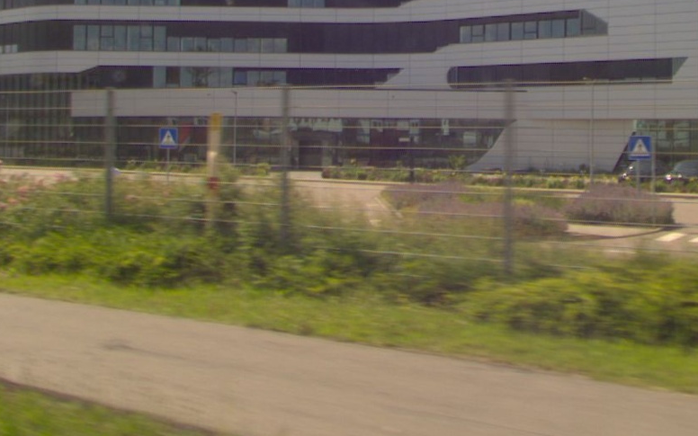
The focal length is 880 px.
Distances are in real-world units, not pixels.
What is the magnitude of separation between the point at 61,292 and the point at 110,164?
2193mm

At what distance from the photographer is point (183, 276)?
30.7 feet

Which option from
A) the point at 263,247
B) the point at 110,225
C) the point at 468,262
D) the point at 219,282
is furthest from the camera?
the point at 110,225

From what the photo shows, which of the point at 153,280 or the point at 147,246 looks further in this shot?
the point at 147,246

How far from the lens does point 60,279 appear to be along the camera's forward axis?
9.72m

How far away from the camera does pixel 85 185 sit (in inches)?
470

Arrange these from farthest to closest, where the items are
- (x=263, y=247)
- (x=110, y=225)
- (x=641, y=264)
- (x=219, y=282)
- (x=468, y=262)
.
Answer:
(x=110, y=225), (x=263, y=247), (x=219, y=282), (x=468, y=262), (x=641, y=264)

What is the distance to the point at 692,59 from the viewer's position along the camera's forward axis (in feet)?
208

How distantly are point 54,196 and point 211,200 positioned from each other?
315cm

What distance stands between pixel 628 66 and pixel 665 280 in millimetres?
63645

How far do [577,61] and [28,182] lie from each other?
202ft

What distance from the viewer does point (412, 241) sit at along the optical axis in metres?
9.22

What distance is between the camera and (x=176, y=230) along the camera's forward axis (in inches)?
399

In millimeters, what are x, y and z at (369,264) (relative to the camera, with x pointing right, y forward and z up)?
(219, 8971, -438)

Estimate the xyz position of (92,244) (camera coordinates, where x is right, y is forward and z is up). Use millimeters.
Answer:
(-2805, 10060, -250)

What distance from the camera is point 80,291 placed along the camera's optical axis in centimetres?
907

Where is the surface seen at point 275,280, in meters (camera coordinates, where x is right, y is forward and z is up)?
(-0.71, 8.92, -0.58)

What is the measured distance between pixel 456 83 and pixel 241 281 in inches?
2718

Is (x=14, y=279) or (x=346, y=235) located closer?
(x=346, y=235)

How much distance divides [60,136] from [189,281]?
10.3ft

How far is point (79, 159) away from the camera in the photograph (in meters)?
11.0

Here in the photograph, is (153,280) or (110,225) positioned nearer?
(153,280)

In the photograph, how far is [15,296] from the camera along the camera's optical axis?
8.83 m
